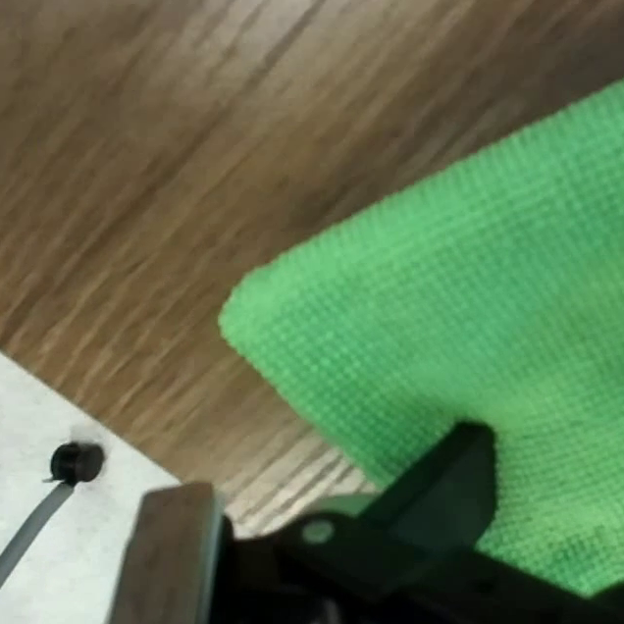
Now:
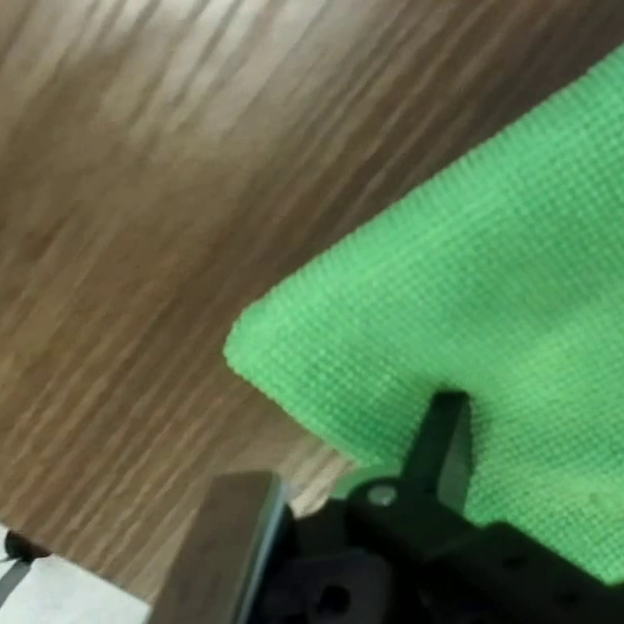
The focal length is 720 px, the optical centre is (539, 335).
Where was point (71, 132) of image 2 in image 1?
[368, 97]
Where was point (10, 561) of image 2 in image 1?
[54, 482]
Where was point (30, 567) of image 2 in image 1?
[73, 489]
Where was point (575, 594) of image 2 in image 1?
on the gripper
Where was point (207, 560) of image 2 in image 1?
on the gripper
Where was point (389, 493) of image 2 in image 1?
on the gripper
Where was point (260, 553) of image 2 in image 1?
on the gripper
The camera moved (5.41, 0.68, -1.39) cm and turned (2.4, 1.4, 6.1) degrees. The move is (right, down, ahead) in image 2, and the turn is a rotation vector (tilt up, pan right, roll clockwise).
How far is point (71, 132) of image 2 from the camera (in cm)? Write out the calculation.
Same point in image 1: (368, 97)
Lens distortion: small
Corrected for the turn = (368, 97) rotated by (-2.4, -1.4, -6.1) degrees = (329, 149)
Parallax in x = 329 - 71 = 258 px
Pixels from centre = 329 - 539 = -210 px
Depth = (focal length * move right - pixels from centre * move ahead) / parallax = (720 * 5.41 - (-210) * (-1.39)) / 258 = (3895.2 - 291.9) / 258 = 3603.3 / 258 = 14.0 cm
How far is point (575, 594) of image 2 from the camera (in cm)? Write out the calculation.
Same point in image 1: it moves with the camera, so can't triangulate
Depth: about 8.4 cm
